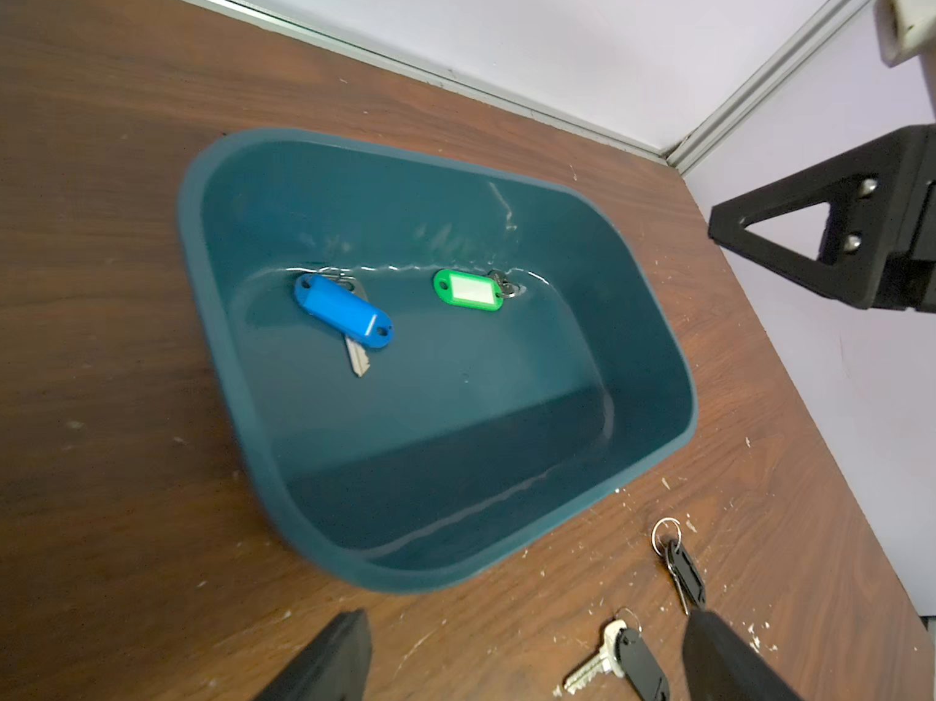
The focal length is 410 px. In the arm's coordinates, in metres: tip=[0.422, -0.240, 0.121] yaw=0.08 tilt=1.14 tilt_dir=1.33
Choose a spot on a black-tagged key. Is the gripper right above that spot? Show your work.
Black-tagged key: pixel (634, 657)
Spot straight below the gripper: (372, 639)
Offset right in the picture ~ 0.149 m
Offset up in the picture ~ -0.005 m
Picture right, in the arm's axes = (cos(yaw), sin(yaw)) = (cos(0.08), sin(0.08)) = (0.997, 0.080)
Picture up, in the arm's axes = (-sin(yaw), cos(yaw)) = (-0.080, 0.997)
Move = offset right * picture right + offset up * picture up = 0.149 * (0.997, 0.080) + (-0.005) * (-0.080, 0.997) = (0.149, 0.007) m
New position = tip + move = (0.422, -0.240) + (0.149, 0.007) = (0.571, -0.233) m
Distance to move = sqrt(0.149**2 + 0.007**2) = 0.149 m
Lined up (within 0.02 m)? 0.149 >= 0.02, so no
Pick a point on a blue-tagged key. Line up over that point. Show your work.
Blue-tagged key: pixel (319, 294)
Spot straight below the gripper: (372, 639)
Offset right in the picture ~ -0.057 m
Offset up in the picture ~ 0.130 m
Picture right, in the arm's axes = (cos(yaw), sin(yaw)) = (cos(0.08), sin(0.08)) = (0.997, 0.080)
Picture up, in the arm's axes = (-sin(yaw), cos(yaw)) = (-0.080, 0.997)
Move = offset right * picture right + offset up * picture up = -0.057 * (0.997, 0.080) + 0.130 * (-0.080, 0.997) = (-0.067, 0.125) m
New position = tip + move = (0.422, -0.240) + (-0.067, 0.125) = (0.355, -0.115) m
Distance to move = sqrt((-0.067)**2 + 0.125**2) = 0.142 m
Lined up before moving (within 0.02 m)? 0.142 >= 0.02, so no
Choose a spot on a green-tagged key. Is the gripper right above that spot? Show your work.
Green-tagged key: pixel (463, 289)
Spot straight below the gripper: (372, 639)
Offset right in the picture ~ 0.018 m
Offset up in the picture ~ 0.177 m
Picture right, in the arm's axes = (cos(yaw), sin(yaw)) = (cos(0.08), sin(0.08)) = (0.997, 0.080)
Picture up, in the arm's axes = (-sin(yaw), cos(yaw)) = (-0.080, 0.997)
Move = offset right * picture right + offset up * picture up = 0.018 * (0.997, 0.080) + 0.177 * (-0.080, 0.997) = (0.004, 0.178) m
New position = tip + move = (0.422, -0.240) + (0.004, 0.178) = (0.426, -0.062) m
Distance to move = sqrt(0.004**2 + 0.178**2) = 0.178 m
Lined up (within 0.02 m)? 0.178 >= 0.02, so no
